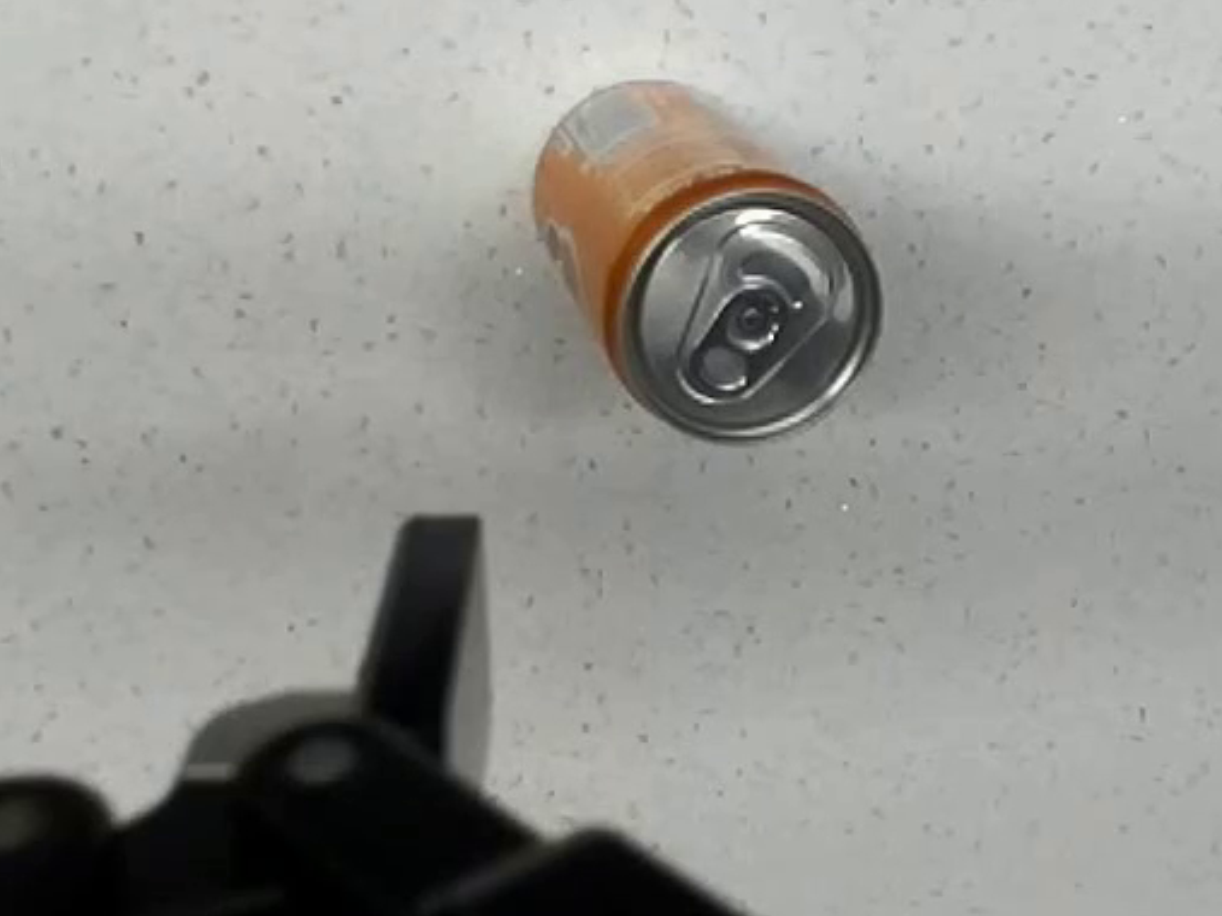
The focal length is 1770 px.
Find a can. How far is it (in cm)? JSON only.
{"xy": [702, 247], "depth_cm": 34.1}
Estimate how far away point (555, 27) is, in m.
0.422
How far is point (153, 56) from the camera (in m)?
0.407
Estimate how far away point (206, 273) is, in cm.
42.8
